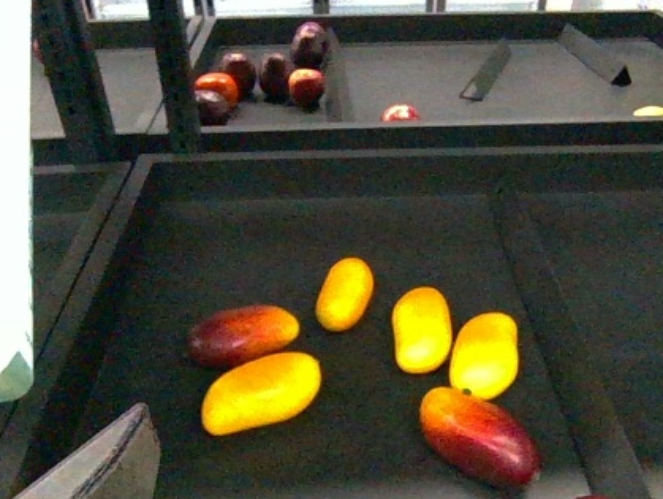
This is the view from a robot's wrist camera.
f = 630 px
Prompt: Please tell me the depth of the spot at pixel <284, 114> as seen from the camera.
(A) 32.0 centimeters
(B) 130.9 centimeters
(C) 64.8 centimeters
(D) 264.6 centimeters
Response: B

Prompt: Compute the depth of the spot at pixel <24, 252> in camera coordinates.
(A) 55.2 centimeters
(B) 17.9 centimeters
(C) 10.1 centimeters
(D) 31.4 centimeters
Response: D

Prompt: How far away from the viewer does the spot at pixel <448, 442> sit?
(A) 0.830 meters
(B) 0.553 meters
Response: B

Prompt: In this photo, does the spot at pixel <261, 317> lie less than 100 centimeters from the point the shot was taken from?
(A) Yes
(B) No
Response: A

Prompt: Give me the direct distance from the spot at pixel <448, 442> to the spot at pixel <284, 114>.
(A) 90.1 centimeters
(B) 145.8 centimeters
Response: A

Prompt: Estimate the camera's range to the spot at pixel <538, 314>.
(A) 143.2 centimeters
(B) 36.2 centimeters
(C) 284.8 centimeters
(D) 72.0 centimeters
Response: D

